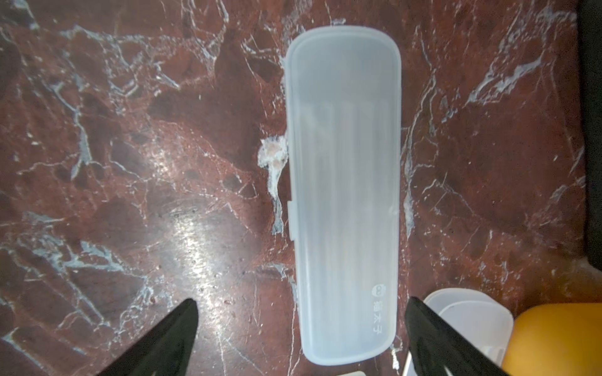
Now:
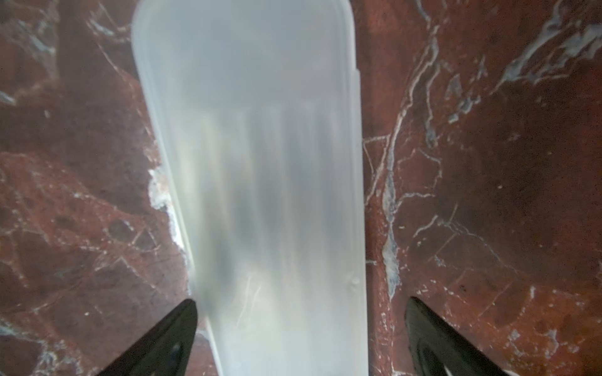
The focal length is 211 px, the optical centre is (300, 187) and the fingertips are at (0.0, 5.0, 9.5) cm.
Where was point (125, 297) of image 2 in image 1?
[225, 235]
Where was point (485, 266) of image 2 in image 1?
[463, 215]
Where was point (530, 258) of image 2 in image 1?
[488, 210]
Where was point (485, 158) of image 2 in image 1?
[461, 145]
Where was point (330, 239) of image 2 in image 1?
[378, 190]
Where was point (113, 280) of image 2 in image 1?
[217, 221]
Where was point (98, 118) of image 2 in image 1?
[233, 103]
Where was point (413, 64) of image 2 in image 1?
[423, 88]
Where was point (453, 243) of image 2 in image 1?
[445, 199]
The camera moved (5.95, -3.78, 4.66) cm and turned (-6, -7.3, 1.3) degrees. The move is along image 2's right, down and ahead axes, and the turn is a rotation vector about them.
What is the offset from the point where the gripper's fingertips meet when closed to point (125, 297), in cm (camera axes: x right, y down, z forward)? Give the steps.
In image 1: (225, 235)
Lens distortion: small
Corrected for the turn = (225, 235) rotated by (6, 7.3, -1.3) degrees = (256, 212)
Shift in x = 256 - 125 = 131 px
Pixels from centre = 256 - 300 = -44 px
Depth = (focal length * move right - pixels from centre * move ahead) / shift = (211 * 5.95 - (-44) * 4.66) / 131 = (1255.45 - (-205.04)) / 131 = 1460.49 / 131 = 11.1 cm
Right of the camera ≈ -9.2 cm
Down from the camera ≈ 5.5 cm
From the fingertips = (right, down, depth) - fingertips = (-9.2, 5.5, 11.1) - (0.0, 5.0, 9.5) = (-9.2, 0.5, 1.6) cm
Would the fingertips close on that exact spot? no
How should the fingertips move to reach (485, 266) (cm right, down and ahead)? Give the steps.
In image 1: (463, 215)
Lens distortion: small
Corrected for the turn = (463, 215) rotated by (6, 7.3, -1.3) degrees = (510, 190)
Shift in y = 190 - 266 = -76 px
Pixels from centre = 190 - 187 = 3 px
Depth = (focal length * move down - pixels from centre * move ahead) / shift = (211 * (-3.78) - 3 * 4.66) / (-76) = (-797.58 - 13.98) / (-76) = -811.56 / (-76) = 10.7 cm
Right of the camera ≈ 9.4 cm
Down from the camera ≈ 3.8 cm
From the fingertips = (right, down, depth) - fingertips = (9.4, 3.8, 10.7) - (0.0, 5.0, 9.5) = (9.4, -1.2, 1.2) cm
Would the fingertips close on that exact spot? no
